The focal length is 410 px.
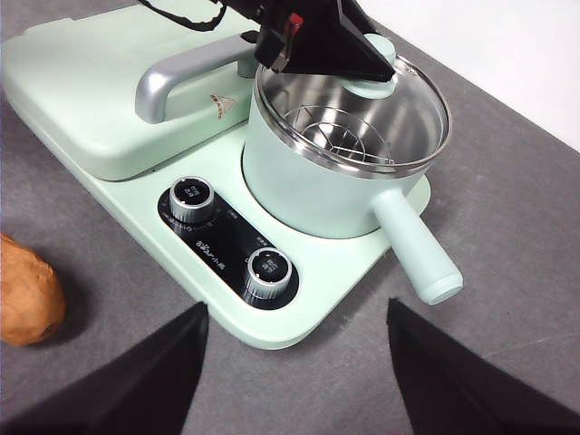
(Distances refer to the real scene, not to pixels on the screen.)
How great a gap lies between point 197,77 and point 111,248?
0.167 meters

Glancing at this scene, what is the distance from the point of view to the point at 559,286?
450 mm

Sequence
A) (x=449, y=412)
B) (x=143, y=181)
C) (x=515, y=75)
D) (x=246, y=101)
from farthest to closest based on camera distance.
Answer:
1. (x=515, y=75)
2. (x=246, y=101)
3. (x=143, y=181)
4. (x=449, y=412)

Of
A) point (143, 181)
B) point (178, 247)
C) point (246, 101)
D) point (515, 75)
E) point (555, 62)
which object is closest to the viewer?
point (178, 247)

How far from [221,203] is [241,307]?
0.093 meters

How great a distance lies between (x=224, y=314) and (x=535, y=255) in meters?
0.372

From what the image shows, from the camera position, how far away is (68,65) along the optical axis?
346mm

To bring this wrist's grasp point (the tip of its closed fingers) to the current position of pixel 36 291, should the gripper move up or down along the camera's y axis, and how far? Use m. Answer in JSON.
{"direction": "down", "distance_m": 0.021}

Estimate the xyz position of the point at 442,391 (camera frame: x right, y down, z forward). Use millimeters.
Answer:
(30, 36, 85)

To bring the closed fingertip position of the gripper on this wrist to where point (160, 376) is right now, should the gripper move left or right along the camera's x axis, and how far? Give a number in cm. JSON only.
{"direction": "left", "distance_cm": 3.0}

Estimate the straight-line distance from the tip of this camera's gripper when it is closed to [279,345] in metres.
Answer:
0.180

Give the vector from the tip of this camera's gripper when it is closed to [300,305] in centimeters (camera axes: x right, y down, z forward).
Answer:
(0.1, 3.7, 18.1)

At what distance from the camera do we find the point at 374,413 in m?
0.325

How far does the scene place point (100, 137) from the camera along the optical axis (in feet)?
1.019

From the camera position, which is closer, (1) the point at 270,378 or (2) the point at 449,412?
(2) the point at 449,412

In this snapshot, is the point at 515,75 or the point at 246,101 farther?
the point at 515,75

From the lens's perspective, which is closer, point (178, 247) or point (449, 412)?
point (449, 412)

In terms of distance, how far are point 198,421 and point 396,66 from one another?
12.59 inches

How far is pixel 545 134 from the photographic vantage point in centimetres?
62.6

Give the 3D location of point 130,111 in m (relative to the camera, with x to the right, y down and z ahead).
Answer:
(-0.134, -0.085, 0.331)

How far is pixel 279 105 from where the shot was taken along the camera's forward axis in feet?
1.164

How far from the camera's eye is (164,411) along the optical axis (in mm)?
91

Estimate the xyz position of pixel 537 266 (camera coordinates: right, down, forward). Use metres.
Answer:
(0.270, 0.057, 0.461)

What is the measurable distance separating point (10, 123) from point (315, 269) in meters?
0.338

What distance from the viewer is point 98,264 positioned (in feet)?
1.127

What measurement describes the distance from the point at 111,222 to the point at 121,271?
0.052 m

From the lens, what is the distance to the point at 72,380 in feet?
0.951
